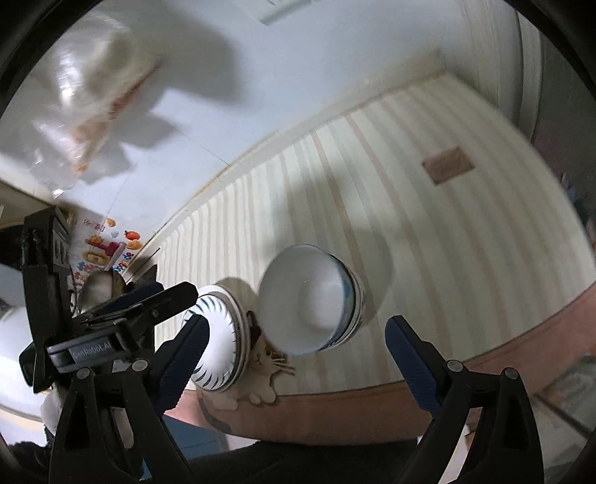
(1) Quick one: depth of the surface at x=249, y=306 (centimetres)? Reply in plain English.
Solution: Its depth is about 39.8 cm.
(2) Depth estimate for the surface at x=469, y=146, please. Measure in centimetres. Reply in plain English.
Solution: Roughly 25.9 cm.
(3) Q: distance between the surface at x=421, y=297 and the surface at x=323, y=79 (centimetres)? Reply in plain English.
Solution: Best guess: 40.2 cm.
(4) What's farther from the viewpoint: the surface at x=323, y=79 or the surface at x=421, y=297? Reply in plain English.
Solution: the surface at x=323, y=79
